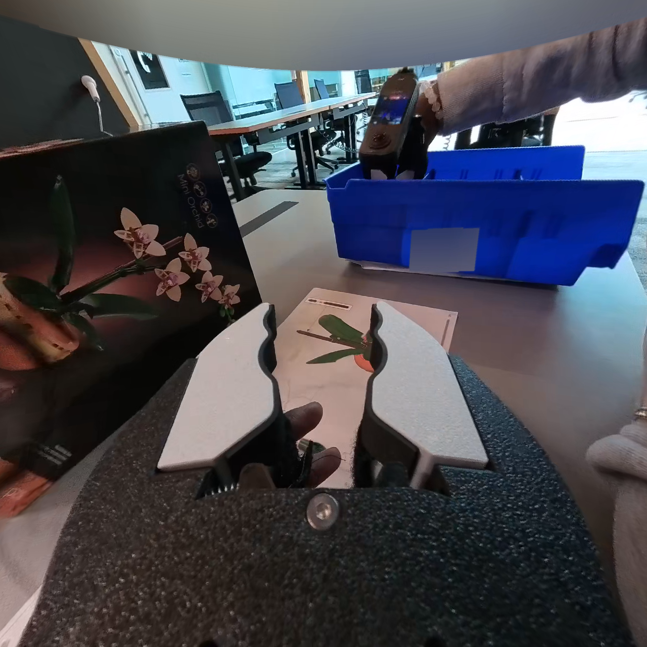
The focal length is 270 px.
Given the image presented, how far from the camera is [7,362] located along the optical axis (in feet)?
0.534

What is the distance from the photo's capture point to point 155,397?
0.078 m

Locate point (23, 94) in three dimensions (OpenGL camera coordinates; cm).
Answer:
(-24.4, 18.6, -22.1)

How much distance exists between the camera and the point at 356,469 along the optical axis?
0.181 metres

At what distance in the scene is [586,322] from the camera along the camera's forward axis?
25.6cm

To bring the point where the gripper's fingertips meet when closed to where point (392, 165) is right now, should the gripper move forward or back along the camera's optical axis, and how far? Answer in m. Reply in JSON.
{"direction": "forward", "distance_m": 0.162}

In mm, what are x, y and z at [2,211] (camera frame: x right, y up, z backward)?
(-172, 60, -145)

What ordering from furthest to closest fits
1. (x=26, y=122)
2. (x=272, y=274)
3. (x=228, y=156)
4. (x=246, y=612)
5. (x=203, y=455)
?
1. (x=228, y=156)
2. (x=272, y=274)
3. (x=26, y=122)
4. (x=203, y=455)
5. (x=246, y=612)

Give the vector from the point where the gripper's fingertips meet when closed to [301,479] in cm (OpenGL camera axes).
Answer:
(-1.4, -10.4, -2.2)

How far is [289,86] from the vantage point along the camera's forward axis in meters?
3.267

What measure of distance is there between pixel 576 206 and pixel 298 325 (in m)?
0.275

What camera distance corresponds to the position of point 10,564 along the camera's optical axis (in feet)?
0.544

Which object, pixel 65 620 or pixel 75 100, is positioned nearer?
pixel 65 620

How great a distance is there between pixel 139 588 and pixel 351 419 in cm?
17.8

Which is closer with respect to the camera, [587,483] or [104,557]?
[104,557]

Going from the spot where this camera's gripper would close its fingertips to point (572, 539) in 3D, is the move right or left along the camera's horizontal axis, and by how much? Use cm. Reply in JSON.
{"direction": "right", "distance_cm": 4.4}

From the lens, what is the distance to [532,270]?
0.938ft

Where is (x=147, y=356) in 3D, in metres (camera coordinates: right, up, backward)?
(-0.152, -0.028, -0.234)

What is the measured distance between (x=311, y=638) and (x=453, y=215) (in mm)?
318

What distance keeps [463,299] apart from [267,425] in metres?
0.295

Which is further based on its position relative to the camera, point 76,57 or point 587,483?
point 76,57

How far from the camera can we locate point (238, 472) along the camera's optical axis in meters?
0.066

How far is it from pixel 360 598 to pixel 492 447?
43 mm

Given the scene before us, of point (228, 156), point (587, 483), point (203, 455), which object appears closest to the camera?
point (203, 455)

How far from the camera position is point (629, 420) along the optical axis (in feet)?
0.606

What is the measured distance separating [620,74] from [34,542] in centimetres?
63.0

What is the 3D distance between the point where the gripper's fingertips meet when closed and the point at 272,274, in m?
0.279
